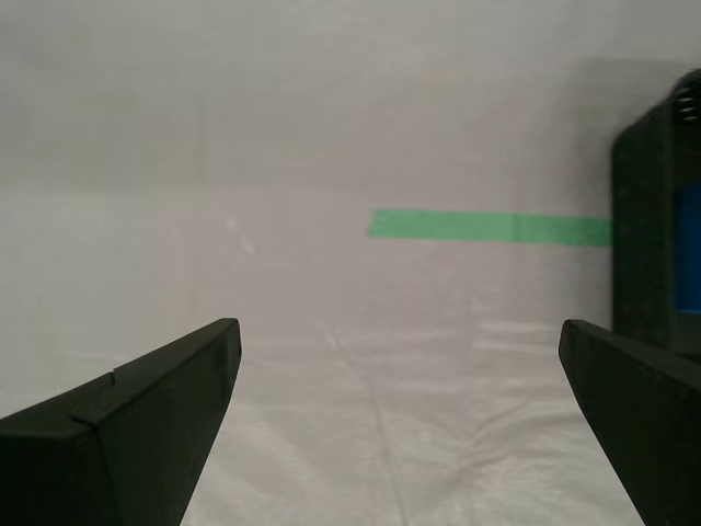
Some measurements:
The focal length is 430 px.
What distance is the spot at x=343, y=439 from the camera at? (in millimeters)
261mm.
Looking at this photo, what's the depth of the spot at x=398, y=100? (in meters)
0.279m.
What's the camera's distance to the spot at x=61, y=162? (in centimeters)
27.4cm.
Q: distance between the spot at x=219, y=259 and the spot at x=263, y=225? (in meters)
0.035m.
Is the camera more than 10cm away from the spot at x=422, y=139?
Yes.
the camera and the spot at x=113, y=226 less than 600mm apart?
Yes.
